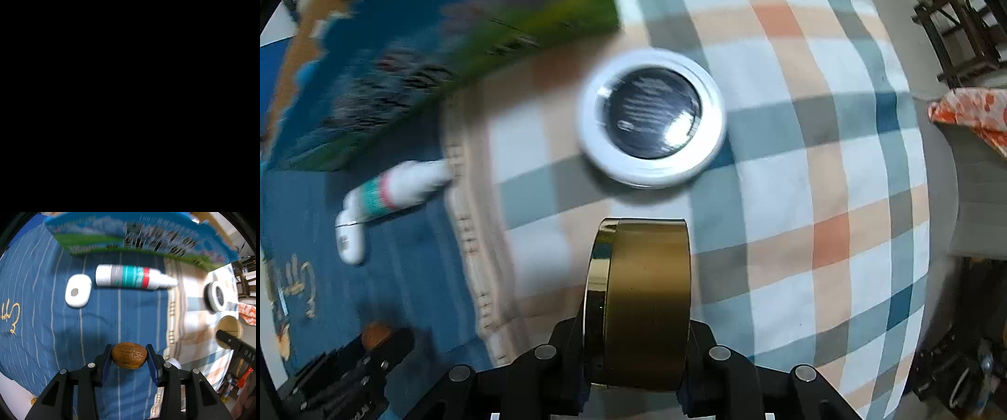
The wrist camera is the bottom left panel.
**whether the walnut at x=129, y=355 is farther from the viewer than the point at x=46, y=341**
No

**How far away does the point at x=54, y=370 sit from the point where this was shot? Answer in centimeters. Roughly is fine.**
About 14 cm

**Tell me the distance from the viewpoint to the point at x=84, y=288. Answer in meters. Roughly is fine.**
About 0.13 m

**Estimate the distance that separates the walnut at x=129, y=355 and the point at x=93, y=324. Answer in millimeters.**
About 83 mm

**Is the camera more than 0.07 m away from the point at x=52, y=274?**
Yes

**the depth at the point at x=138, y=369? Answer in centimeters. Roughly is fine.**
About 16 cm

